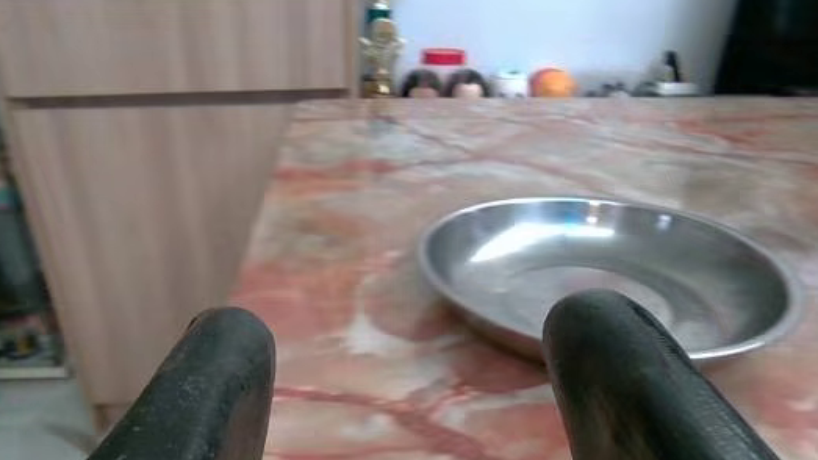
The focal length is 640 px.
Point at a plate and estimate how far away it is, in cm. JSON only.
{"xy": [610, 269], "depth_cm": 38.7}
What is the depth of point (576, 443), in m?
0.097
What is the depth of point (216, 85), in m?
1.006
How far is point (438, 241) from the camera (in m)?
0.371
